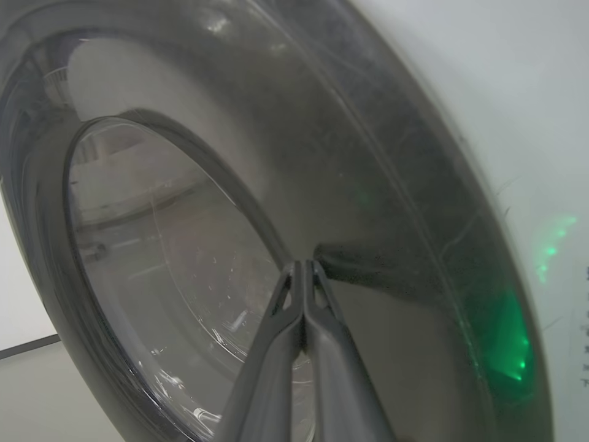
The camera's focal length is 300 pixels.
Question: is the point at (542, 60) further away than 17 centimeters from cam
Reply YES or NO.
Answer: NO

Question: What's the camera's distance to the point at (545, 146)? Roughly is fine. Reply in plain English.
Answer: 9 centimeters, roughly.

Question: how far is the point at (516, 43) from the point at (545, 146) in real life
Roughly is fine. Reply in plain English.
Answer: About 3 centimeters apart.

